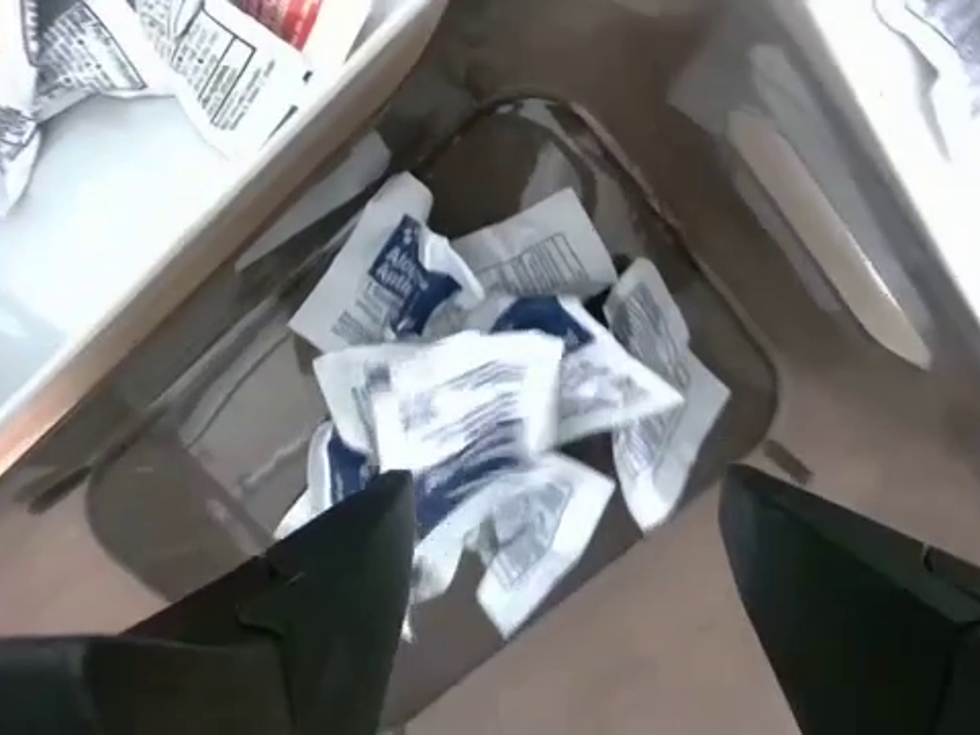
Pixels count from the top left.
- left or right from the fingertips to the white printed paper packet located at column 456, row 401: Left
- claw tip to the dark grey plastic bin located at column 170, row 493 distance: 12cm
- the white printed paper packet located at column 456, row 401 forward distance from tips along the gripper's pointing direction: 5cm
